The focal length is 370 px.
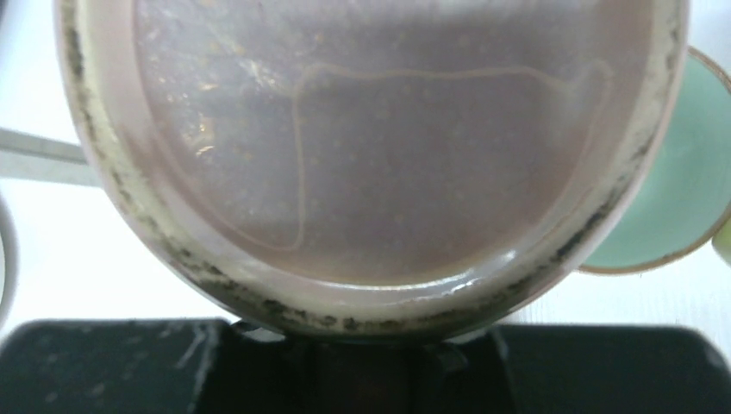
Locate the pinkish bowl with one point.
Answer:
[389,172]

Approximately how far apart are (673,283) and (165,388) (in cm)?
28.6

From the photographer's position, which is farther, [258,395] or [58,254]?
[58,254]

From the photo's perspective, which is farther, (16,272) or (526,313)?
(16,272)

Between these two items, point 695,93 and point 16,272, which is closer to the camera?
point 695,93

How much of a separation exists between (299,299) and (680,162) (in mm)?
216

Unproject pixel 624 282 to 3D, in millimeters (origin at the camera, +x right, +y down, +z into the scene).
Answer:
(163, 45, 233)

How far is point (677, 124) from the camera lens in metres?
0.189

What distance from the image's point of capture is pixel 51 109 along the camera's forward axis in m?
0.343

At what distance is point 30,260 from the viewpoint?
344 millimetres

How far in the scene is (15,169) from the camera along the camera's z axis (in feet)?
0.482

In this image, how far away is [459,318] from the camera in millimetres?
69

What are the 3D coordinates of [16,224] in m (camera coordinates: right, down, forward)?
(-0.331, 0.013, 0.349)

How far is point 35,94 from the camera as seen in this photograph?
0.348 metres

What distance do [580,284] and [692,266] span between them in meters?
0.064

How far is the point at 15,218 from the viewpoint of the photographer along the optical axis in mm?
349

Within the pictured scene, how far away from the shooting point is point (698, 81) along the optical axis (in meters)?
0.177

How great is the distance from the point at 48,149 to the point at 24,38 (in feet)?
1.022
